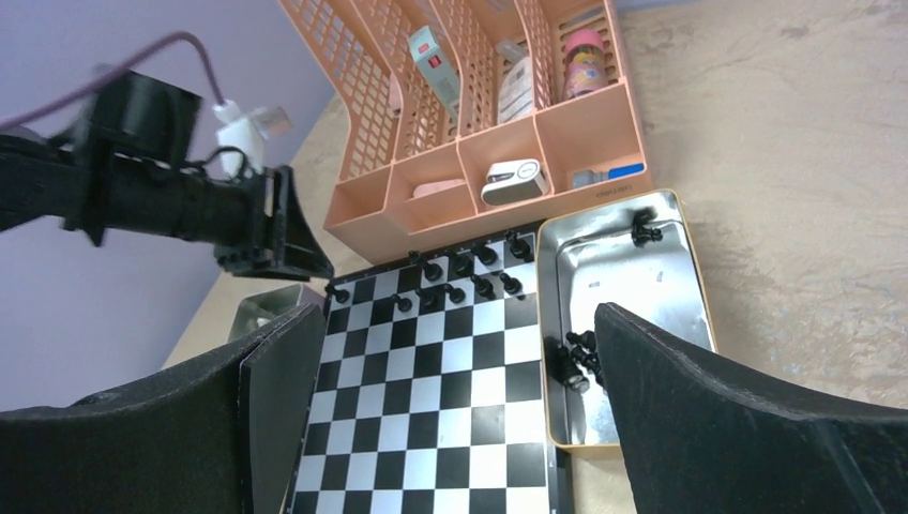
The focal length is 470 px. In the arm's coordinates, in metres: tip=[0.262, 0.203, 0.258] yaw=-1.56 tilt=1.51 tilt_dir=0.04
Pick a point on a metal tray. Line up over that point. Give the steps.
Metal tray: at (596, 270)
Going straight down, the gripper lands at: (635, 458)
Gap right in the image ≈ 0.000 m
Gap up in the image ≈ 0.158 m
Image right, in the arm's axes = (cos(yaw), sin(yaw)) = (cos(-1.56), sin(-1.56)) = (0.011, -1.000)
Image up, in the arm's axes = (-sin(yaw), cos(yaw)) = (1.000, 0.011)
Move = gap right * image right + gap up * image up = 0.000 * (0.011, -1.000) + 0.158 * (1.000, 0.011) = (0.158, 0.002) m
New position = tip + move = (0.262, 0.203) + (0.158, 0.002) = (0.420, 0.205) m
Length of the move = sqrt(0.158^2 + 0.002^2) = 0.158 m
Lined up before the move (within 0.02 m)? 0.158 >= 0.02, so no
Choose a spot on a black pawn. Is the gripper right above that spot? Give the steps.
Black pawn: at (512, 284)
Going straight down, the gripper lands at: (635, 458)
Gap right in the image ≈ -0.073 m
Gap up in the image ≈ 0.155 m
Image right, in the arm's axes = (cos(yaw), sin(yaw)) = (cos(-1.56), sin(-1.56)) = (0.011, -1.000)
Image up, in the arm's axes = (-sin(yaw), cos(yaw)) = (1.000, 0.011)
Move = gap right * image right + gap up * image up = -0.073 * (0.011, -1.000) + 0.155 * (1.000, 0.011) = (0.154, 0.075) m
New position = tip + move = (0.262, 0.203) + (0.154, 0.075) = (0.416, 0.278) m
Length of the move = sqrt(0.154^2 + 0.075^2) = 0.171 m
Lined up (within 0.02 m)? 0.171 >= 0.02, so no
